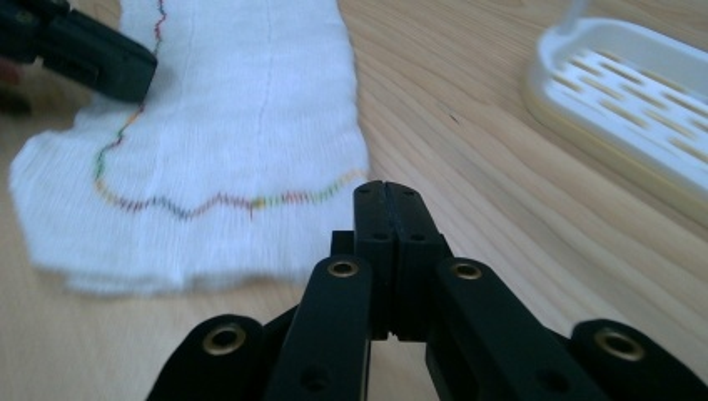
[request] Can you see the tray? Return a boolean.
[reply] true
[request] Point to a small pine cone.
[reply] not in this picture
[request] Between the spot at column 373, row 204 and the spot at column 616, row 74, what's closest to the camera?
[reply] the spot at column 373, row 204
